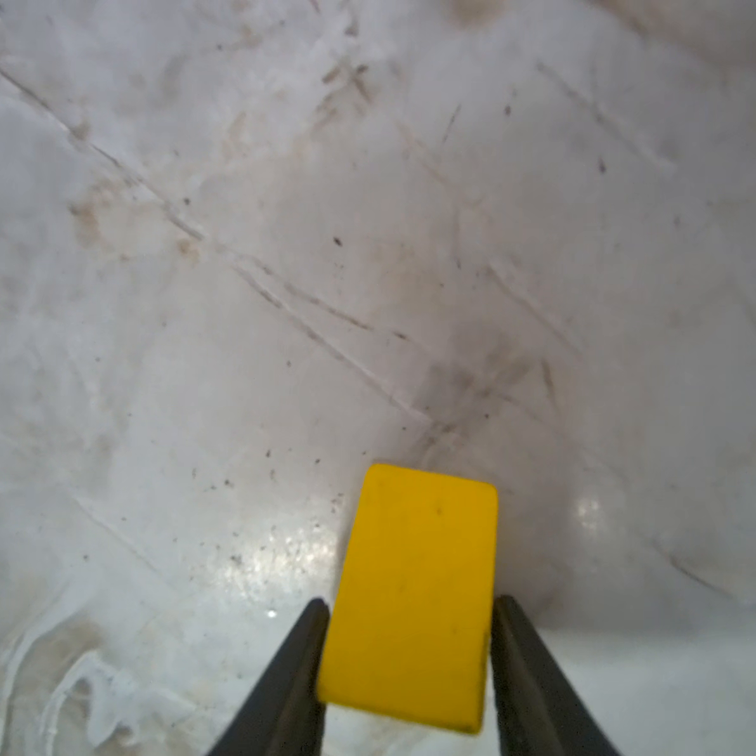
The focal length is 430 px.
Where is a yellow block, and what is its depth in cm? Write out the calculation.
Pixel: (406, 645)
Edges: (340, 581), (490, 611)
Span in the image = sqrt((490 - 340)^2 + (611 - 581)^2) = 153 px
True span: about 2.9 cm
Depth = focal length * true span / span in the image = 430 * 2.9 / 153 = 8.2 cm
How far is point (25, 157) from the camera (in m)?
0.091
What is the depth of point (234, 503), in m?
0.101
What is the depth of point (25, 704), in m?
0.122
